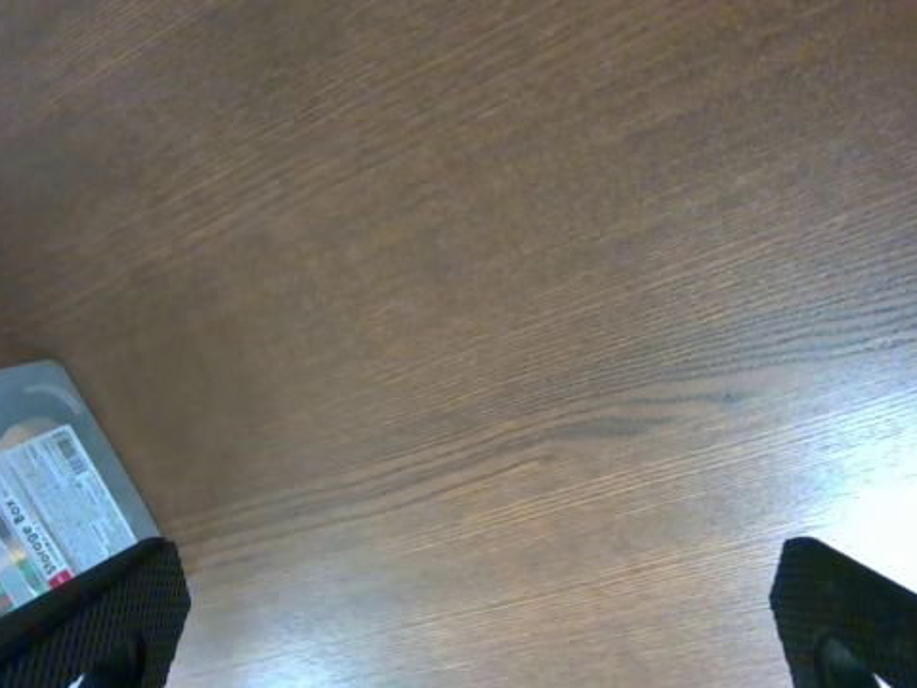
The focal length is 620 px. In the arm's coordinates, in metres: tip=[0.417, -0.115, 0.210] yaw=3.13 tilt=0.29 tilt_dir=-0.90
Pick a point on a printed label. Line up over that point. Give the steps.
Printed label: pixel (54, 503)
Where the gripper would land: (557, 324)
Gap right in the picture ≈ -0.251 m
Gap up in the picture ≈ -0.092 m
Picture right, in the arm's axes = (cos(yaw), sin(yaw)) = (cos(3.13), sin(3.13)) = (-1.000, 0.012)
Picture up, in the arm's axes = (-sin(yaw), cos(yaw)) = (-0.012, -1.000)
Move = gap right × picture right + gap up × picture up = -0.251 × (-1.000, 0.012) + (-0.092) × (-0.012, -1.000) = (0.252, 0.089) m
Target = tip + move = (0.417, -0.115) + (0.252, 0.089) = (0.669, -0.026) m
Length of the move = √(0.252² + 0.089²) = 0.267 m
Lined up before the move (within 0.02 m)? 0.267 ≥ 0.02, so no
